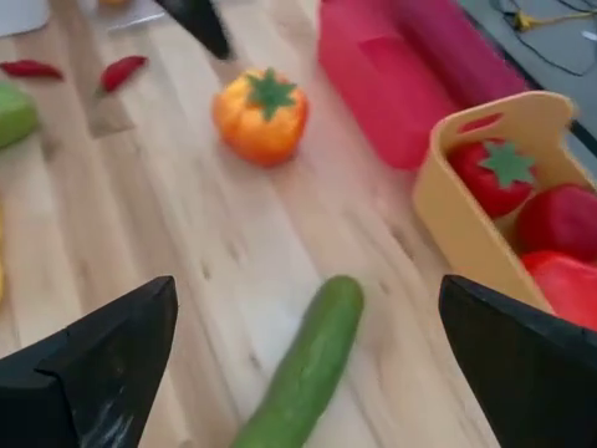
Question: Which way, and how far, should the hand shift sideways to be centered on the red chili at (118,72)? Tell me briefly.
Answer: Just about 16.0 cm to the left.

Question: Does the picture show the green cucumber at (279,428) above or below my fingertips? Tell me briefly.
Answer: In the picture, the green cucumber at (279,428) is below the fingertips.

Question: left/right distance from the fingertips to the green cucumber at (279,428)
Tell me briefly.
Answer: Probably 0.7 cm to the left.

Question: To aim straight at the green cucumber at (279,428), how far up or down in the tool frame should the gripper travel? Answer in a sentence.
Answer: The green cucumber at (279,428) is 13.6 cm down.

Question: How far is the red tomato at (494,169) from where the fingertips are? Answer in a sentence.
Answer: It measures 25.9 cm.

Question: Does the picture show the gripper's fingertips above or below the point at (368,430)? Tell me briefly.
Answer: In the picture, the gripper's fingertips are above the point at (368,430).

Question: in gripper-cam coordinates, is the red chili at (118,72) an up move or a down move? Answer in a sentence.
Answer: I'd say up.

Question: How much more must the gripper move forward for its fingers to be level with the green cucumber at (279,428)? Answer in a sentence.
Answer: The green cucumber at (279,428) is 8.1 cm ahead.

